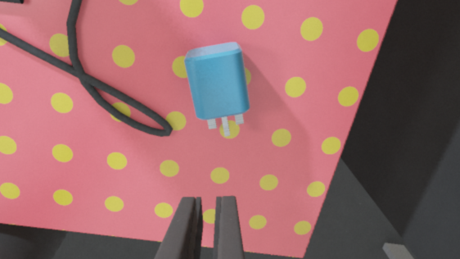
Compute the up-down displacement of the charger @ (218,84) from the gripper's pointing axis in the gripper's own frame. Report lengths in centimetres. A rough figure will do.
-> 2 cm up
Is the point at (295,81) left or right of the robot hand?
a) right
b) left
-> a
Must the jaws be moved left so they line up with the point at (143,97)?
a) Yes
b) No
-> a
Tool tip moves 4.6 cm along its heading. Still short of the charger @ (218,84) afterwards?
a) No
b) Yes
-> b
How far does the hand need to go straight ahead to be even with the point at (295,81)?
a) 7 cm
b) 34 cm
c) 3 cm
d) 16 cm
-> d
